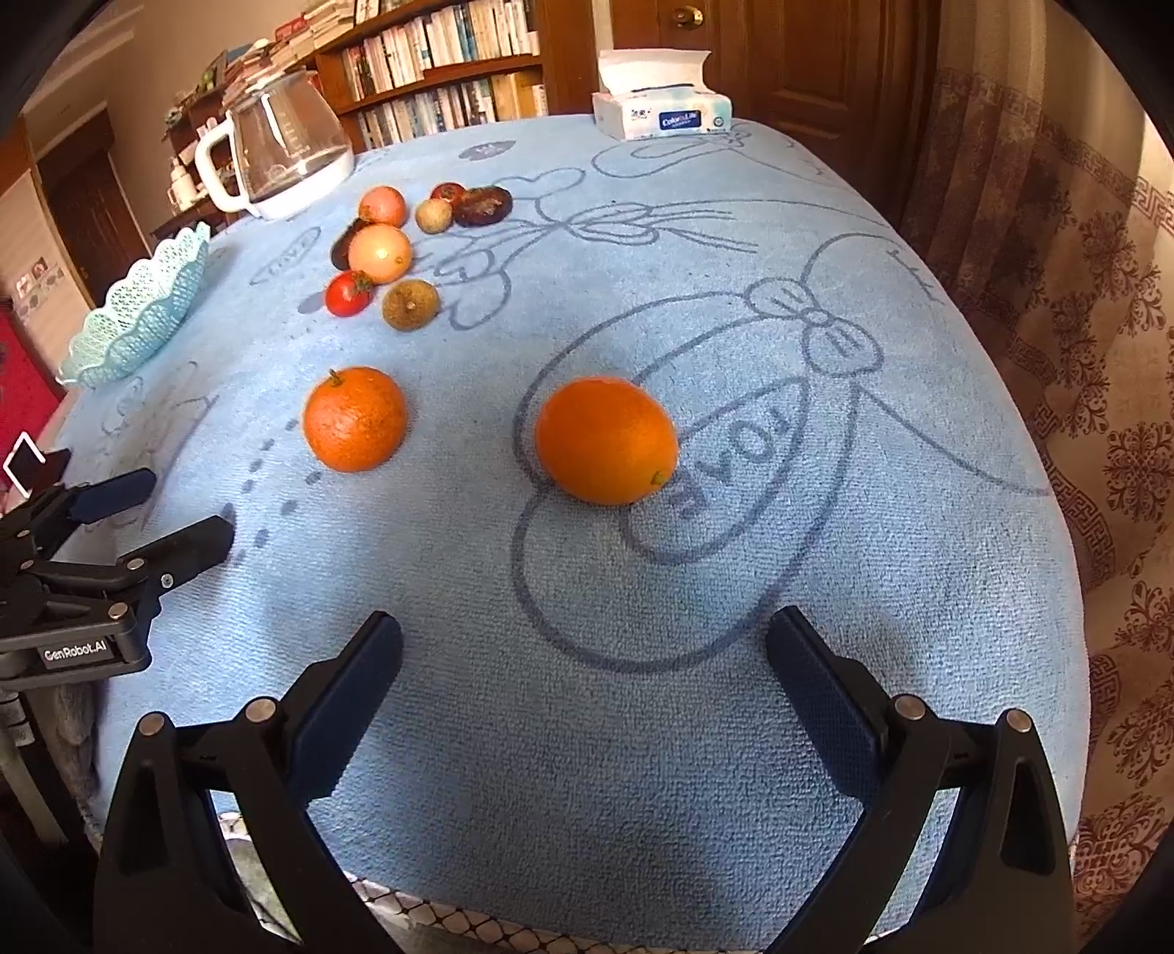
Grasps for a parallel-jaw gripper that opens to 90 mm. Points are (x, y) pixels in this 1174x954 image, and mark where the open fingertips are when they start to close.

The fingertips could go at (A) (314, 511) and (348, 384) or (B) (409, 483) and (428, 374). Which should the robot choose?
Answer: A

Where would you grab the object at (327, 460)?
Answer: [[295, 458], [437, 404]]

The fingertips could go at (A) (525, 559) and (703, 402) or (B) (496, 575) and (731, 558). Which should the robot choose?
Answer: A

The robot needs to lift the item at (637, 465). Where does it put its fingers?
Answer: [[503, 467], [707, 451]]

